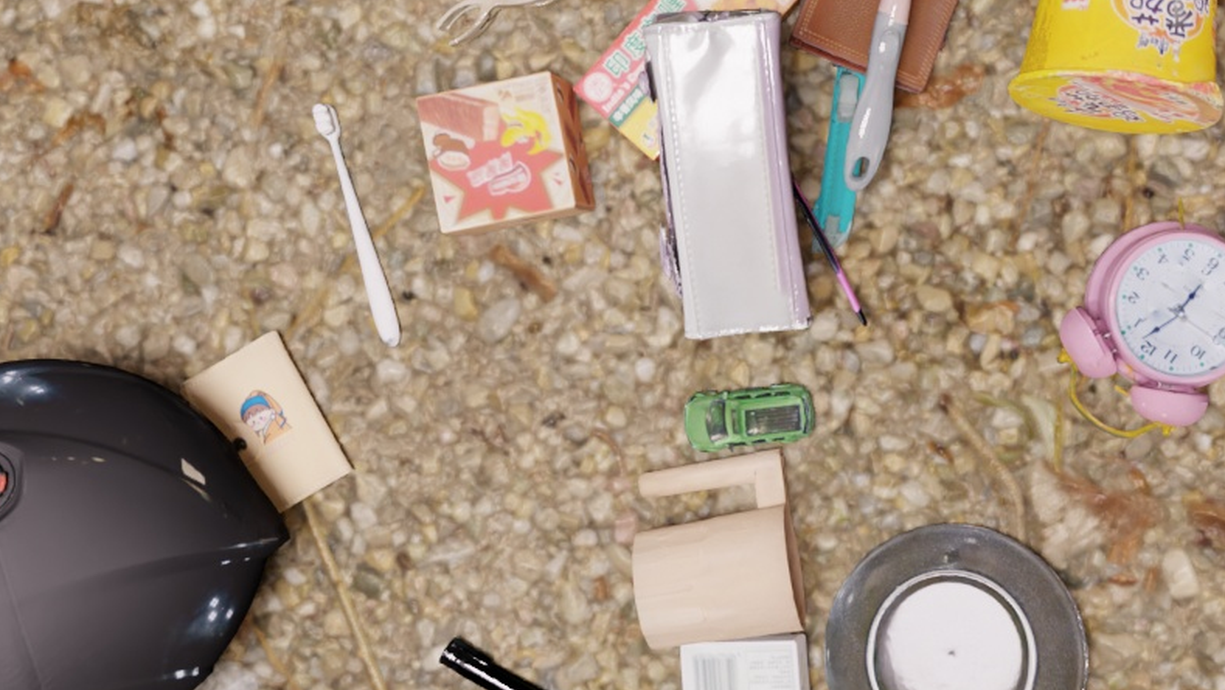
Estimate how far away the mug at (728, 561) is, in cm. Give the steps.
Edge pixels: (721, 458), (719, 641)
Physical size ~ 12.4 cm
Apparent size = sqrt((721 - 719)**2 + (641 - 458)**2) = 183 px
Focal length ~ 1420 px
Depth = focal length * physical size / apparent size = 1420 * 12.4 / 183 = 96.2 cm
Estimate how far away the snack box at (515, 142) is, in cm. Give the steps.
Edge pixels: (427, 166), (580, 137)
Physical size ~ 10.7 cm
Apparent size = sqrt((580 - 427)**2 + (166 - 137)**2) = 156 px
Depth = focal length * physical size / apparent size = 1420 * 10.7 / 156 = 97.4 cm
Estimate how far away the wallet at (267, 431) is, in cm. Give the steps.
Edge pixels: (226, 356), (308, 497)
Physical size ~ 11.5 cm
Apparent size = sqrt((308 - 226)**2 + (497 - 356)**2) = 163 px
Depth = focal length * physical size / apparent size = 1420 * 11.5 / 163 = 100.2 cm
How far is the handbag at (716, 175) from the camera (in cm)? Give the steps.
Edge pixels: (707, 11), (741, 336)
Physical size ~ 21.1 cm
Apparent size = sqrt((741 - 707)**2 + (336 - 11)**2) = 327 px
Depth = focal length * physical size / apparent size = 1420 * 21.1 / 327 = 91.6 cm
